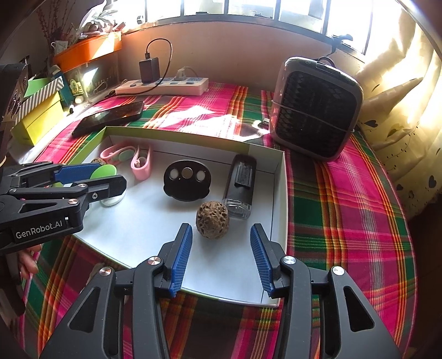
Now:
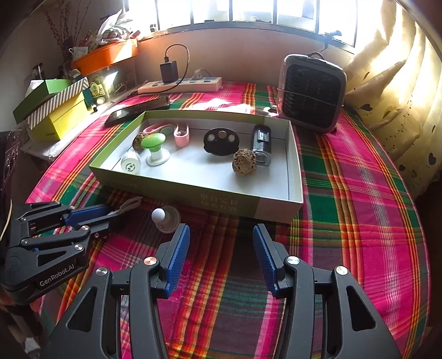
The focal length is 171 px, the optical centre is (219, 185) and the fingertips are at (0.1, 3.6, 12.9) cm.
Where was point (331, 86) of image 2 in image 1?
[344, 105]
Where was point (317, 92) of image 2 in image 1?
[324, 111]
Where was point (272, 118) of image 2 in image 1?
[260, 144]
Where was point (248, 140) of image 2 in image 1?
[225, 174]
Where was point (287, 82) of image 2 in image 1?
[286, 94]
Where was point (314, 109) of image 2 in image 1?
[317, 133]
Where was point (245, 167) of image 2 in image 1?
[210, 232]
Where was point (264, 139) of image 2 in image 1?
[244, 183]
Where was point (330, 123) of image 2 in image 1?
[335, 152]
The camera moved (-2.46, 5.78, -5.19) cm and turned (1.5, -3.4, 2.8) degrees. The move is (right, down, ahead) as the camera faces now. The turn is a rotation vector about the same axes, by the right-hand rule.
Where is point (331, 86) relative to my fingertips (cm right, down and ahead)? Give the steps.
In image 1: (344, 105)
Lens distortion: too large to triangulate
Estimated depth: about 19.0 cm
Right of the camera: about 17.6 cm
Down from the camera: about -15.5 cm
Offset = (right, down, depth) - fingertips = (17.6, -15.5, 19.0) - (0.1, 3.6, 12.9) = (17.5, -19.1, 6.1) cm
Would the fingertips close on that exact spot? no
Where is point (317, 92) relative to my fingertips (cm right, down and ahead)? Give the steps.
In image 1: (324, 111)
Lens distortion: too large to triangulate
Estimated depth: about 21.1 cm
Right of the camera: about 15.7 cm
Down from the camera: about -14.9 cm
Offset = (right, down, depth) - fingertips = (15.7, -14.9, 21.1) - (0.1, 3.6, 12.9) = (15.6, -18.5, 8.2) cm
Would the fingertips close on that exact spot? no
